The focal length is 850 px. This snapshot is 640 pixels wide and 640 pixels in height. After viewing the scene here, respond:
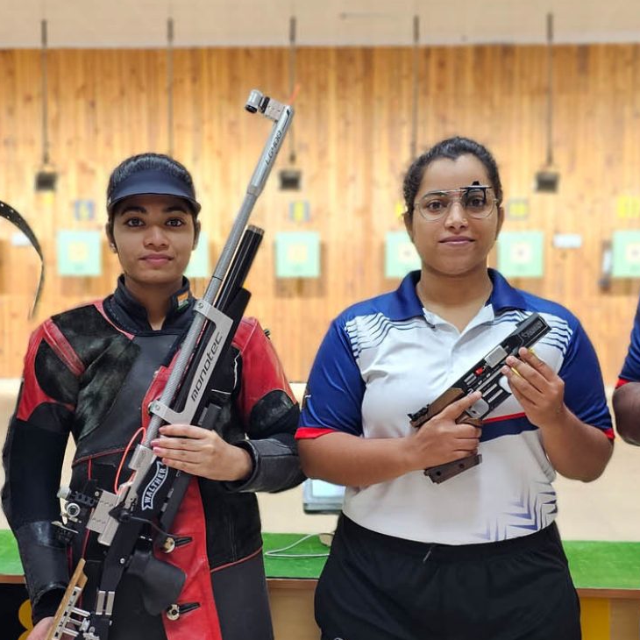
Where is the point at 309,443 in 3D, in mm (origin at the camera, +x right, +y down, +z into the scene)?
(-18, 216, 1487)

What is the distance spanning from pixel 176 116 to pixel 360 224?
202 cm

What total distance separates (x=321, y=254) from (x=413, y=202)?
6.53 meters

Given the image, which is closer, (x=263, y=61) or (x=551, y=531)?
(x=551, y=531)

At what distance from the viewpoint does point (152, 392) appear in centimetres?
146

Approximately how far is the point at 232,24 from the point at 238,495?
6341 mm

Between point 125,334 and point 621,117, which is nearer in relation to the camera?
point 125,334

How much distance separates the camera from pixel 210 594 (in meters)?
1.47

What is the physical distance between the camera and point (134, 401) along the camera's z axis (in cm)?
146

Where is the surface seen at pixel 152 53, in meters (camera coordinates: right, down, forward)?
(-1.57, -2.51, 7.94)

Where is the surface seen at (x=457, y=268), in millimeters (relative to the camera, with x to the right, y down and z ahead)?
(240, -90, 1487)

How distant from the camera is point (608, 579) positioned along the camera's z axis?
1.94m

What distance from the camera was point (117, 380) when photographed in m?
1.47

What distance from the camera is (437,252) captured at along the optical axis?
1490 mm

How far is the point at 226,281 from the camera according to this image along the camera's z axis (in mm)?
1405

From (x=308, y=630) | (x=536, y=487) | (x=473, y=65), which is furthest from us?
(x=473, y=65)

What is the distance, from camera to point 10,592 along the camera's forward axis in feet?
6.32

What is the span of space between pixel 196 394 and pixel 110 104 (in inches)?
282

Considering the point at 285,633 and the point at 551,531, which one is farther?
the point at 285,633

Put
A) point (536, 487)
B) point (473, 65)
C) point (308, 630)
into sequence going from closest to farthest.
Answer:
point (536, 487), point (308, 630), point (473, 65)

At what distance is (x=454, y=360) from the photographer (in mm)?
1464

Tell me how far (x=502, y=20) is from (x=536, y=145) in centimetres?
129

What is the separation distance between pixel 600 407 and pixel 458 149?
52 centimetres
